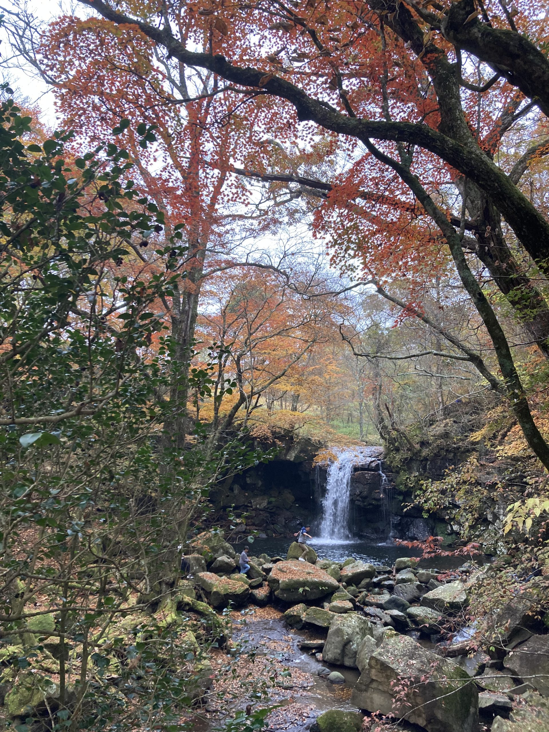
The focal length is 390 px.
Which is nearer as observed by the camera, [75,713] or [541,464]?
[75,713]

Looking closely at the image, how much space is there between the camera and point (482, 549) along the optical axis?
11266 millimetres

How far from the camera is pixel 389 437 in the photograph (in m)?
16.6

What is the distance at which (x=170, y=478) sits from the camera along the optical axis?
102 inches

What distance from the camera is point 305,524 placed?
58.6 feet

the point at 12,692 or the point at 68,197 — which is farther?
the point at 12,692

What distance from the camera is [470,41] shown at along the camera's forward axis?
3.34m

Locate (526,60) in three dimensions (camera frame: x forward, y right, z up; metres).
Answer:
(3.15, 2.03, 2.46)

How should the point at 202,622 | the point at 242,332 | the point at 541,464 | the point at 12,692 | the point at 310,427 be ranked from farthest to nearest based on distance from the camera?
the point at 310,427
the point at 242,332
the point at 541,464
the point at 12,692
the point at 202,622

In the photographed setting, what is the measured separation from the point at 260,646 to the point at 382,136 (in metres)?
7.84

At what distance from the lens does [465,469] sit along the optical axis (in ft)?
24.7

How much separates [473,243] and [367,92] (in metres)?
2.84

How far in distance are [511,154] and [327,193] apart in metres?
4.72

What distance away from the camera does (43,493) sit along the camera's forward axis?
1.50 metres

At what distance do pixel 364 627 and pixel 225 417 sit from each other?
548cm

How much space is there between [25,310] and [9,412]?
1.91 ft

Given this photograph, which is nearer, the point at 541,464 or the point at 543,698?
the point at 543,698

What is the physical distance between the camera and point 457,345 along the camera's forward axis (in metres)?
4.27

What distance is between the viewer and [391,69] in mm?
5297

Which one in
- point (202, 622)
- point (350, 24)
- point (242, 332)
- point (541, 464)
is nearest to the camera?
point (202, 622)

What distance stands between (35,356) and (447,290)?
1342cm

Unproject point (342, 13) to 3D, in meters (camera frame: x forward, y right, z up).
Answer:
(4.67, 0.81, 4.21)

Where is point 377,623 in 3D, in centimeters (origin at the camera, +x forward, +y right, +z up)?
(786, 206, -518)
